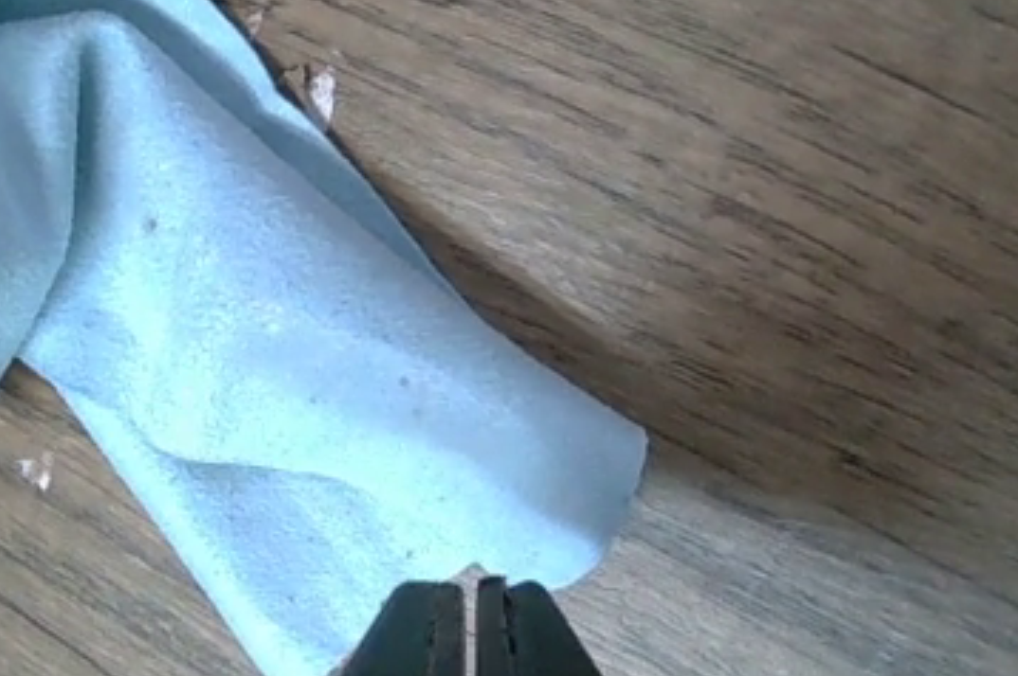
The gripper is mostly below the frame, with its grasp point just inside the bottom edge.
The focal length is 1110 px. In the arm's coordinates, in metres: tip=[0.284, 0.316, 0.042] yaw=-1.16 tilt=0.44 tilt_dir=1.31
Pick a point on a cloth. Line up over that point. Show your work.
Cloth: at (41, 163)
Going straight down, the gripper lands at: (527, 564)
Offset right in the image ≈ -0.055 m
Offset up in the image ≈ 0.039 m
Image right, in the arm's axes = (cos(yaw), sin(yaw)) = (cos(-1.16), sin(-1.16)) = (0.399, -0.917)
Image up, in the arm's axes = (-sin(yaw), cos(yaw)) = (0.917, 0.399)
Move = offset right × image right + offset up × image up = -0.055 × (0.399, -0.917) + 0.039 × (0.917, 0.399) = (0.014, 0.066) m
New position = tip + move = (0.284, 0.316) + (0.014, 0.066) = (0.298, 0.382) m
Distance to move = √(0.014² + 0.066²) = 0.067 m
Lined up before moving (within 0.02 m)? 0.067 ≥ 0.02, so no
